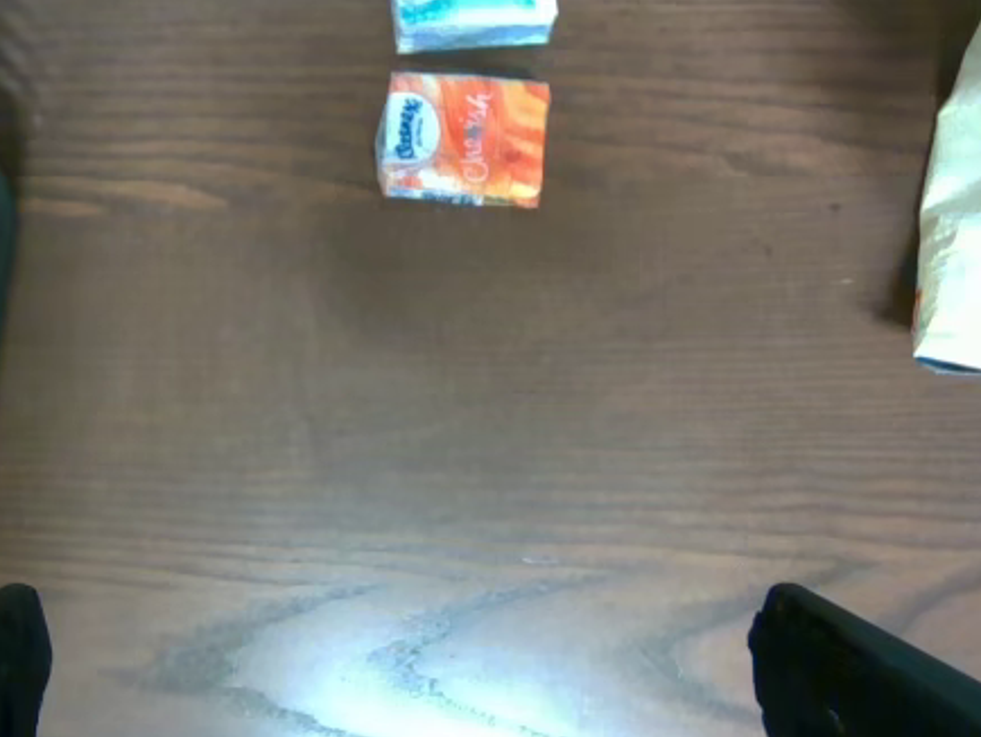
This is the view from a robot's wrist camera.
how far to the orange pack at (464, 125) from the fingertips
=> 27.5 cm
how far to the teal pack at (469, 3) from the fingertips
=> 31.2 cm
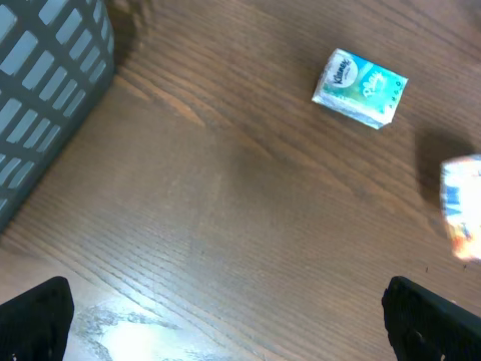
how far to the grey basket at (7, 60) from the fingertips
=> 17.5 cm
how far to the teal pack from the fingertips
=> 27.4 cm
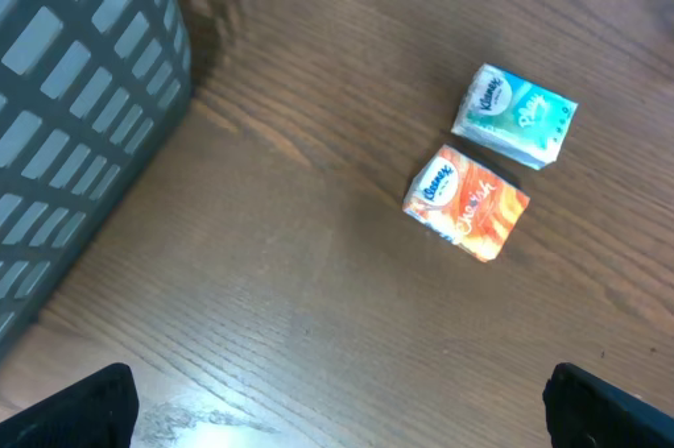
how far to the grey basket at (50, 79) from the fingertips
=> 17.5 cm
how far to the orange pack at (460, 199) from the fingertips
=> 23.0 cm
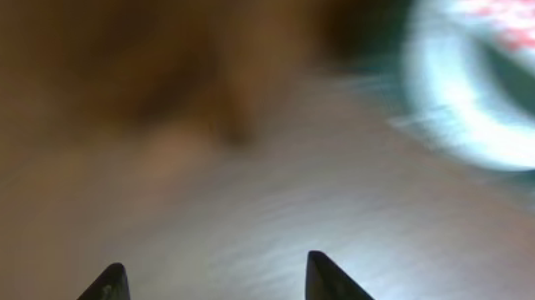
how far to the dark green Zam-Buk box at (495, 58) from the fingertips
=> 9.7 cm
